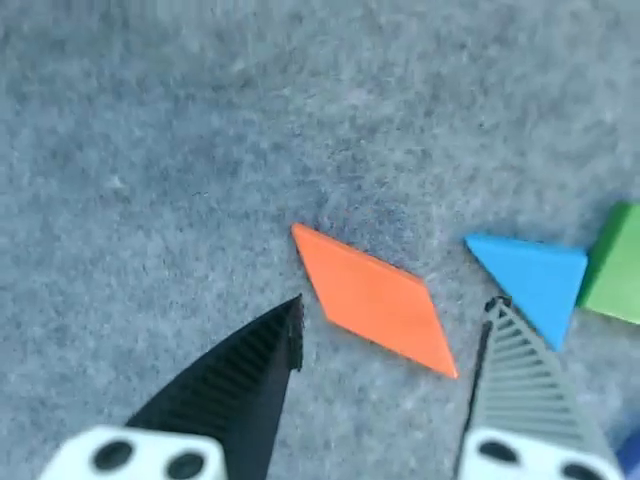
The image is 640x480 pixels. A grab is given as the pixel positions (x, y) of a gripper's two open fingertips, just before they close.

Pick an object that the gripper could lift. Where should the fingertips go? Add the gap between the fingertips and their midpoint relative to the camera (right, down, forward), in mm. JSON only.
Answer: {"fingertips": [[345, 351], [408, 233]], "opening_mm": 49, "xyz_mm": [19, 19, 154]}

